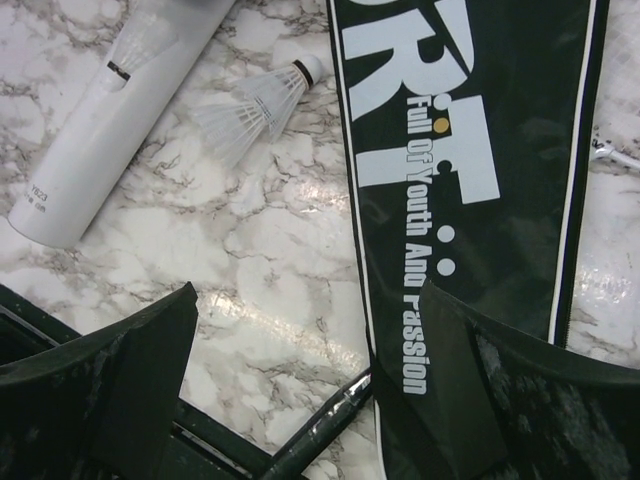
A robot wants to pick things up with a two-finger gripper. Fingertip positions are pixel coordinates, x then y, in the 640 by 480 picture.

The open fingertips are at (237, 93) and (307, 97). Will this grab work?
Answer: Yes

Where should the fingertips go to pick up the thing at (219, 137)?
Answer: [[232, 88], [296, 138]]

